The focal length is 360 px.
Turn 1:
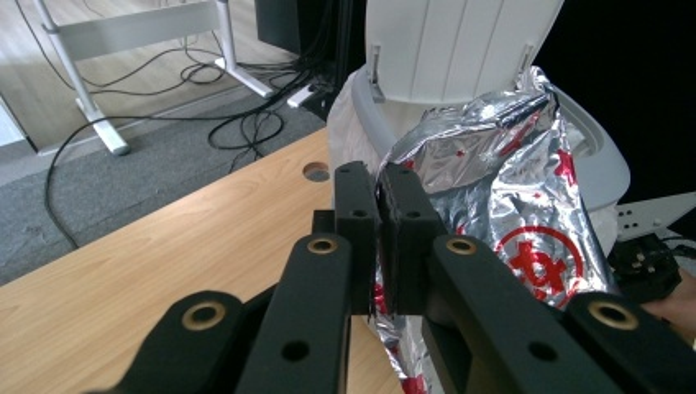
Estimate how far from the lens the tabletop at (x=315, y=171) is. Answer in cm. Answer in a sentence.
I'd say 58.7 centimeters.
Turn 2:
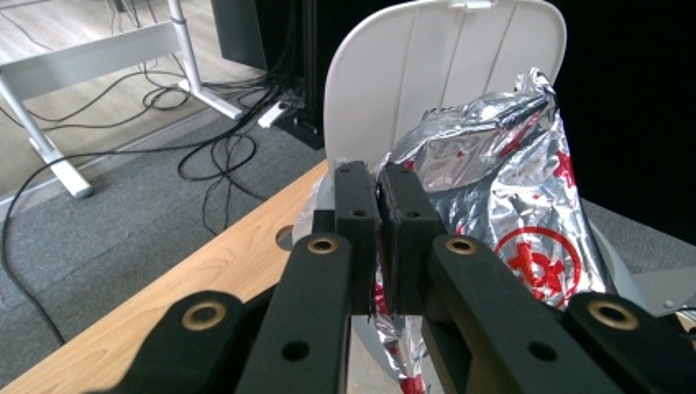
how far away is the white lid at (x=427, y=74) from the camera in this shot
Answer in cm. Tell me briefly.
Somewhere near 22.0 centimeters.
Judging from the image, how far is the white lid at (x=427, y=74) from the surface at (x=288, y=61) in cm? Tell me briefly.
Roughly 169.4 centimeters.
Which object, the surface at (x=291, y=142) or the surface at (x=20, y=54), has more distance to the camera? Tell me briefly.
The surface at (x=20, y=54), I'd say.
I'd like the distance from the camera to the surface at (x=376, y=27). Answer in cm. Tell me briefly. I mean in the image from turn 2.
Looks like 18.8 centimeters.
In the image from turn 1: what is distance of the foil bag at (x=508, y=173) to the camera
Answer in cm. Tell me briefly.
Roughly 12.9 centimeters.
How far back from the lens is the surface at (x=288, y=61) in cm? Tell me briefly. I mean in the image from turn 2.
176.9 centimeters, roughly.
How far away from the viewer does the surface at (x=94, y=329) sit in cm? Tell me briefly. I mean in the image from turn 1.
Maybe 37.3 centimeters.
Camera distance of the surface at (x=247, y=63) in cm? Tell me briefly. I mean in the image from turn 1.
About 209.9 centimeters.
